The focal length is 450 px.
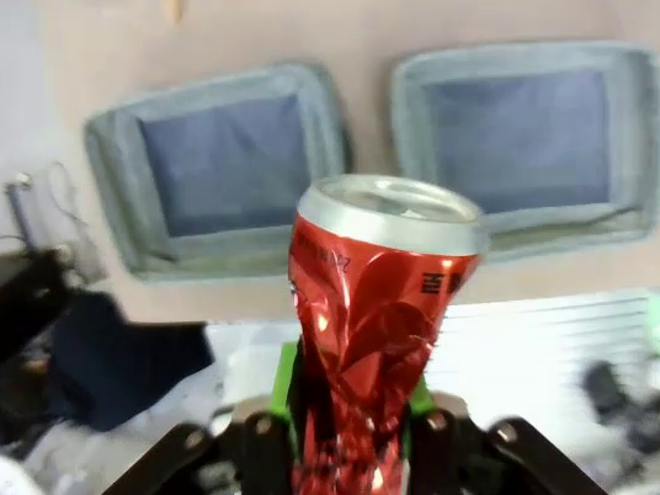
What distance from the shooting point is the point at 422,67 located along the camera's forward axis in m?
0.43

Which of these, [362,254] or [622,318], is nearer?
[362,254]

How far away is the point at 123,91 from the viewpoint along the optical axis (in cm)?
50.6

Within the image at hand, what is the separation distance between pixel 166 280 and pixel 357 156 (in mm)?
271

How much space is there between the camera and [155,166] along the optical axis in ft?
1.75

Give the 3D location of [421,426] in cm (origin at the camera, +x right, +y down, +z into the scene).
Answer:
(2.3, 4.5, 10.5)

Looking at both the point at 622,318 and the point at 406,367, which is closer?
the point at 406,367

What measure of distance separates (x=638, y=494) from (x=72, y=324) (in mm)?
1693

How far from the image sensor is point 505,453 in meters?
0.09

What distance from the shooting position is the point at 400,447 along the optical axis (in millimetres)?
117

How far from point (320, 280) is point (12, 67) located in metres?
1.96

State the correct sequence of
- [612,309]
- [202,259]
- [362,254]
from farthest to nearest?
[612,309] → [202,259] → [362,254]

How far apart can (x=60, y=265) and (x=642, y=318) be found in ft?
6.33

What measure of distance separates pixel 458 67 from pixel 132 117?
386mm

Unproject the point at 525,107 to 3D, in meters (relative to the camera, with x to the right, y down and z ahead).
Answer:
(0.214, -0.153, 0.442)

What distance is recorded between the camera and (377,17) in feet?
1.42

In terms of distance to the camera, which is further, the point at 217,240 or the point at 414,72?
the point at 217,240

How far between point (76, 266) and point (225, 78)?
1.64 m

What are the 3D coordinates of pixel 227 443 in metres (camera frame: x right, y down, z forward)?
(-0.026, 0.050, 0.104)

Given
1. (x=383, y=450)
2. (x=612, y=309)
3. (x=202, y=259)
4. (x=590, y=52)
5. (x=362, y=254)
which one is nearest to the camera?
(x=362, y=254)

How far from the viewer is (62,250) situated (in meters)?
1.67

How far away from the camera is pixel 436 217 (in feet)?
0.33

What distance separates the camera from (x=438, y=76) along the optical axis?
44.0 centimetres
